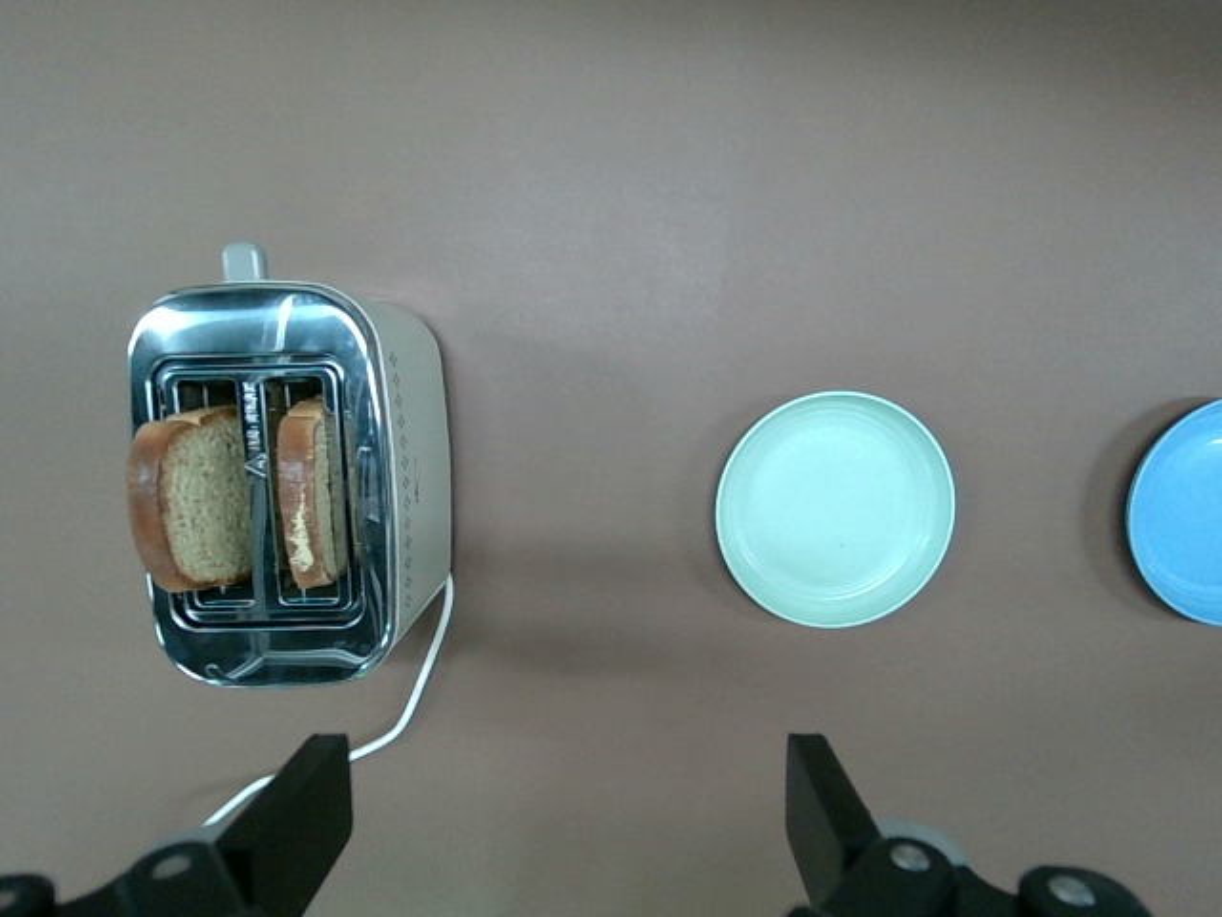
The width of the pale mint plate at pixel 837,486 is 20cm.
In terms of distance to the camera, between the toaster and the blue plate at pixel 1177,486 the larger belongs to the blue plate.
